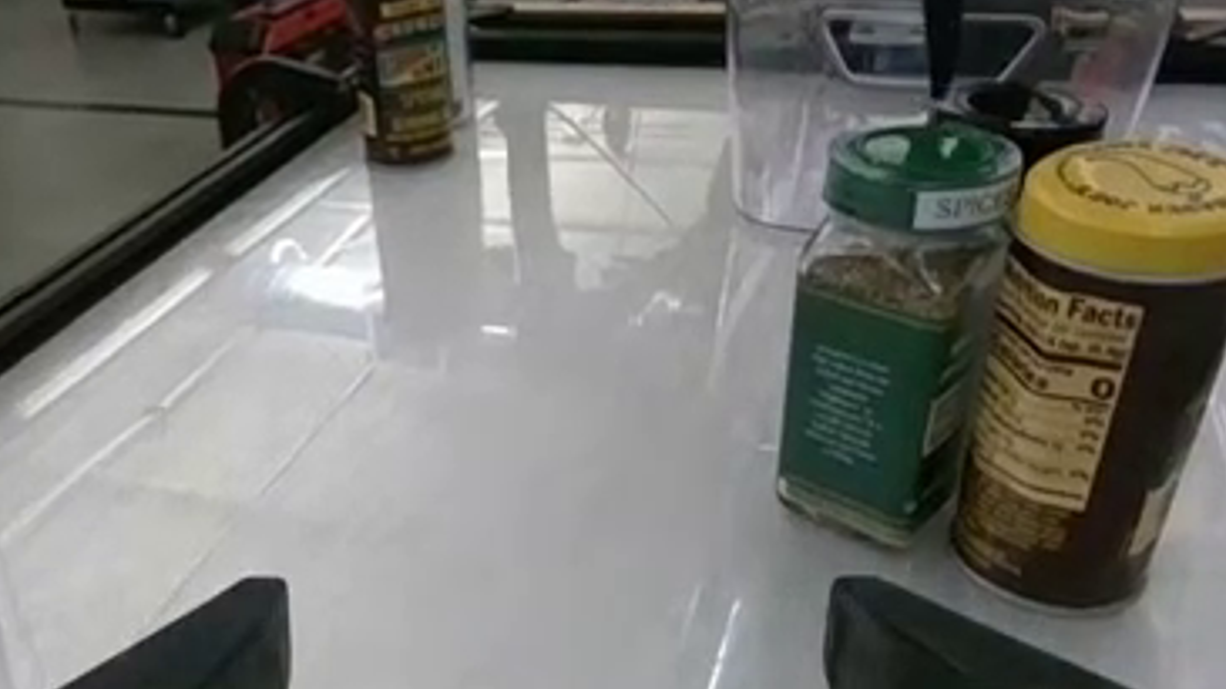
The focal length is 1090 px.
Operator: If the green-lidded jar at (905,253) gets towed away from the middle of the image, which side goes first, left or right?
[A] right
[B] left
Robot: A
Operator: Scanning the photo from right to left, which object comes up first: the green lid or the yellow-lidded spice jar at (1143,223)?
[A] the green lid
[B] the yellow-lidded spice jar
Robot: B
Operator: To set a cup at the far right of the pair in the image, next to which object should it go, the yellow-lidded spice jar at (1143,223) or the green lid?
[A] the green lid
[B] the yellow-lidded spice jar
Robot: B
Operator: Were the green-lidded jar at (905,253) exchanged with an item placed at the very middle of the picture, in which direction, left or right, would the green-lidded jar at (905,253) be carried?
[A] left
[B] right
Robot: A
